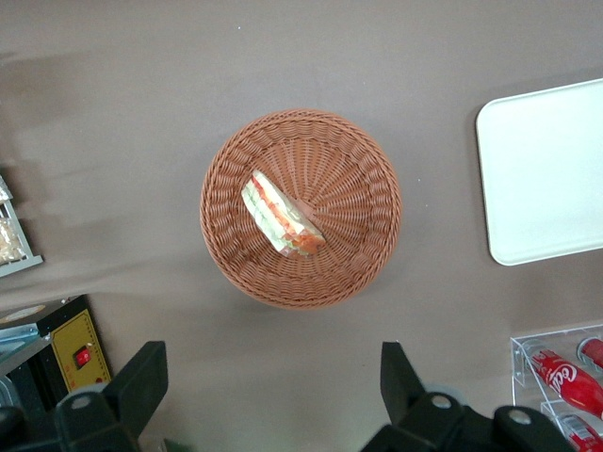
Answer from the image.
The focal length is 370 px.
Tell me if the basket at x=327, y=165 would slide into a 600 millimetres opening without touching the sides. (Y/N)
Y
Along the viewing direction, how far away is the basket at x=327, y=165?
Around 564 millimetres.
